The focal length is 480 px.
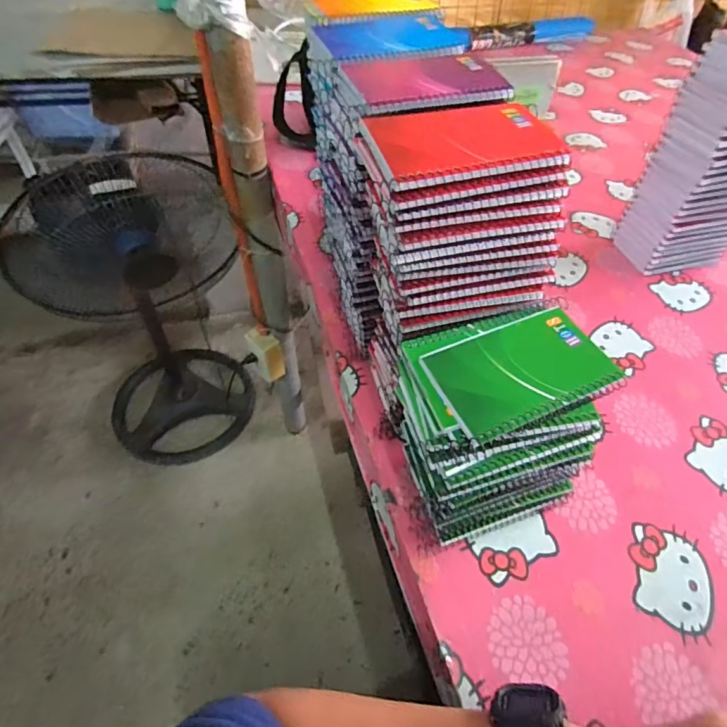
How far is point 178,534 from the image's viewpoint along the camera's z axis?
1283mm

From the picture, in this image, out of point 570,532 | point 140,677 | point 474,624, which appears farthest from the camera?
point 140,677

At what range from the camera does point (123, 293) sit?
1.068 metres

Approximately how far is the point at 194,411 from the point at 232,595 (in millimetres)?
544

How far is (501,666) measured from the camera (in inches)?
15.00

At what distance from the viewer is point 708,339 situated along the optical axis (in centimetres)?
58.8

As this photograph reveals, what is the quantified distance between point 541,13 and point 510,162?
140.1 centimetres

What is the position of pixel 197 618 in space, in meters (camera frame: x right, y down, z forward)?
(-0.380, 0.593, 1.170)

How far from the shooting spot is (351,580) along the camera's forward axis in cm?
121.5

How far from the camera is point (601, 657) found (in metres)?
0.383

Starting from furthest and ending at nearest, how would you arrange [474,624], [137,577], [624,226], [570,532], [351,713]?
[137,577]
[624,226]
[570,532]
[474,624]
[351,713]

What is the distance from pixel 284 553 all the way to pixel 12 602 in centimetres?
61.0

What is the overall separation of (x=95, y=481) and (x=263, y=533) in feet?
1.606

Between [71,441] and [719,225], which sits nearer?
[719,225]

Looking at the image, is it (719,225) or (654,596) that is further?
(719,225)

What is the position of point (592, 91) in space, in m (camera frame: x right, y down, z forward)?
(0.538, -0.637, 1.067)

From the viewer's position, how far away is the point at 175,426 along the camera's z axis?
1.476 meters

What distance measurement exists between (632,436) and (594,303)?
20.9 cm

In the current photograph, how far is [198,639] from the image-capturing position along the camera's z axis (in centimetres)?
114.4

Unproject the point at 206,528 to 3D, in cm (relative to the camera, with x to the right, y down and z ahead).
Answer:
(-40.0, 42.6, 129.2)

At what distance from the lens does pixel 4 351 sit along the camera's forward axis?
5.918ft

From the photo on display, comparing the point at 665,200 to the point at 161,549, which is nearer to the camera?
the point at 665,200

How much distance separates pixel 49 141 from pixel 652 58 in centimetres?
205.8
